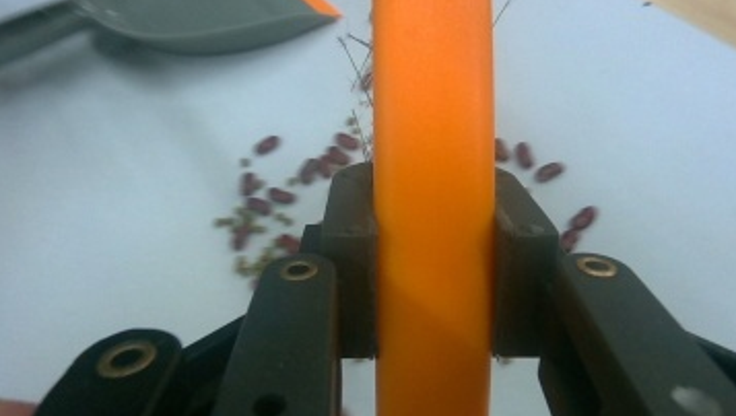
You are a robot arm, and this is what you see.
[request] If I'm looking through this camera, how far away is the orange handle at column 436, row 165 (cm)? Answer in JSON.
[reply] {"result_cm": 6.6}
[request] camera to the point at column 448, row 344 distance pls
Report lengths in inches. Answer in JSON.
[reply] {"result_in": 2.7}
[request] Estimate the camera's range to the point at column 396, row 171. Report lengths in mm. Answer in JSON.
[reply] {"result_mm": 67}
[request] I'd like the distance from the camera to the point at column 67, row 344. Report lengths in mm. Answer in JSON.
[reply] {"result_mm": 223}
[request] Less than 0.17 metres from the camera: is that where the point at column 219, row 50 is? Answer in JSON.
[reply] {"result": false}
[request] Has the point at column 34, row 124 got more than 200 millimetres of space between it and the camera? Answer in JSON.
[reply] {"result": true}
